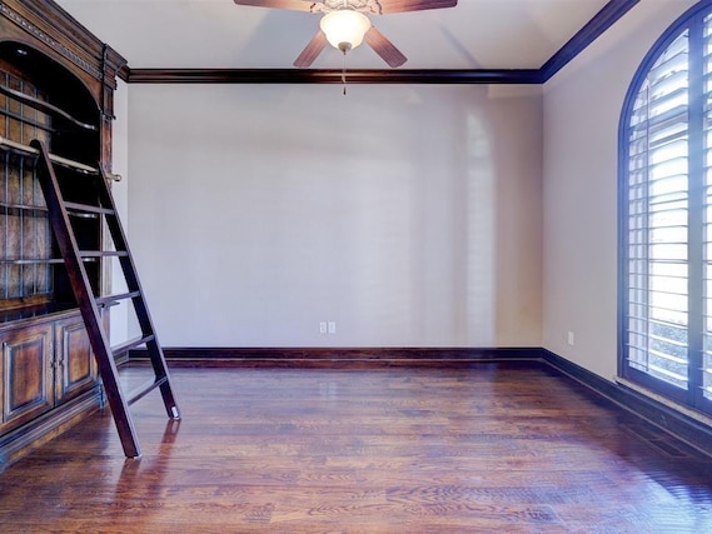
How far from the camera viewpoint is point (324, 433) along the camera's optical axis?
105 inches

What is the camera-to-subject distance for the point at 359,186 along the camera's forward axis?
4.23m

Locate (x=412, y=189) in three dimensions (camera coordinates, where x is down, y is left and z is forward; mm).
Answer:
(-809, -586, 4255)

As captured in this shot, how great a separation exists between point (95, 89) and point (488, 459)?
13.0ft

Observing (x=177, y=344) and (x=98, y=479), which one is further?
(x=177, y=344)

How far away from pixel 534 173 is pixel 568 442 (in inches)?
109

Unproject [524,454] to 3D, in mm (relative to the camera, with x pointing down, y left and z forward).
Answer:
(1104, -992, 2407)

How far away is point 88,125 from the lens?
3.30 m

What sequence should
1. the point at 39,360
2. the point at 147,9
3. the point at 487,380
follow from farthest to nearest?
the point at 487,380, the point at 147,9, the point at 39,360

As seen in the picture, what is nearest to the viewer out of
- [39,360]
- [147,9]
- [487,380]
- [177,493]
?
[177,493]

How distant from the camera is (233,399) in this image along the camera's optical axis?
10.8ft

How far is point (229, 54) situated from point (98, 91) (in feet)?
3.90

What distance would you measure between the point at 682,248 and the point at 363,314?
2.66 metres

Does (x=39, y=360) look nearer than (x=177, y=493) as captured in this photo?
No

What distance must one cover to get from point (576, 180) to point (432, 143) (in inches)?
55.5

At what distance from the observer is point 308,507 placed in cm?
192

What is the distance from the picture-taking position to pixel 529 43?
365 centimetres

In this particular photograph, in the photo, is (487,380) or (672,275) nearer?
(672,275)

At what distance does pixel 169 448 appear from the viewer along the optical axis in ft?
8.09

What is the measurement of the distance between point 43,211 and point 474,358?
13.4 ft

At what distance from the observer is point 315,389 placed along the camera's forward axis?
139 inches

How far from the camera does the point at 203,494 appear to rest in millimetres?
2003

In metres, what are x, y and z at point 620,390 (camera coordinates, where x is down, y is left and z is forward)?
(0.95, -2.02, 3.15)
